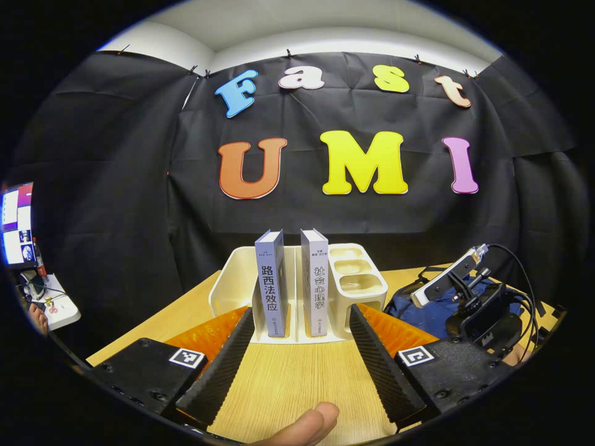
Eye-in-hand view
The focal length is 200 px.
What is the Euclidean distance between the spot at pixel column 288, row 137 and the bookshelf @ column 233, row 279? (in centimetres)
63.6 centimeters
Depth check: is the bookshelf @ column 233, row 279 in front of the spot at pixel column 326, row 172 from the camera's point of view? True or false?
true
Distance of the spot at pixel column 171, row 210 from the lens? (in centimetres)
76.2 centimeters
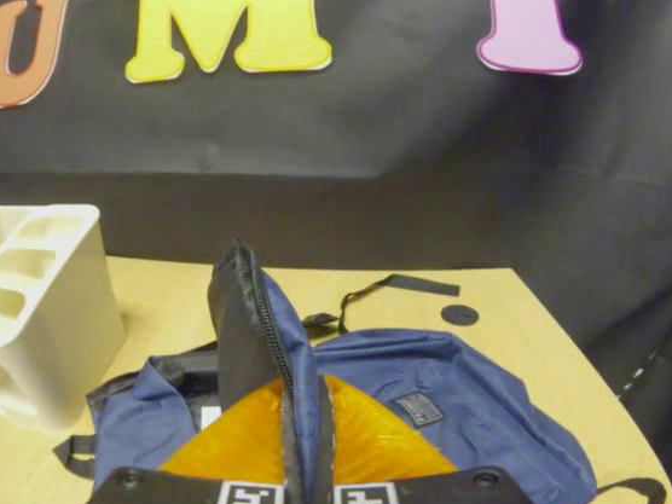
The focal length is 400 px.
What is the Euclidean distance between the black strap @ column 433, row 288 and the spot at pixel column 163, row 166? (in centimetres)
49.5 centimeters
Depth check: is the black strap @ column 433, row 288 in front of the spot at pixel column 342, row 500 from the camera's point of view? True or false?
false
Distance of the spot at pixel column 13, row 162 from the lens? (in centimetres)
61.5 centimeters
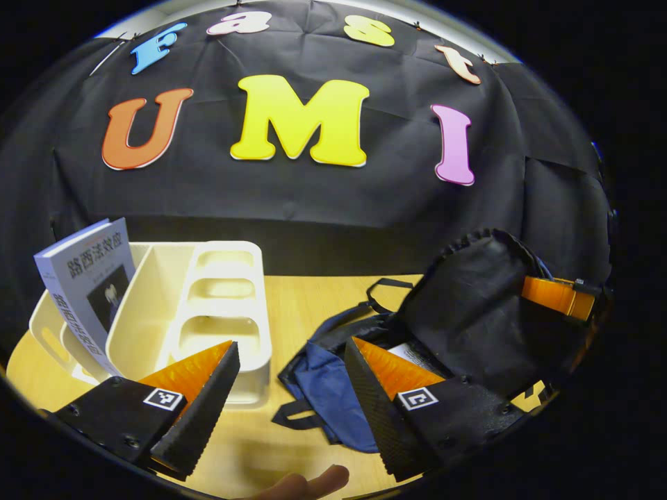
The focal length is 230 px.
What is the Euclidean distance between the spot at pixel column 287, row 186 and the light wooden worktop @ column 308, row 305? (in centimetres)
32.8 centimeters
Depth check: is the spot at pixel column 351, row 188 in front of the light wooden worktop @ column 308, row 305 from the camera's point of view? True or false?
false
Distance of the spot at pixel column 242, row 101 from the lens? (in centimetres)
40.5 centimeters
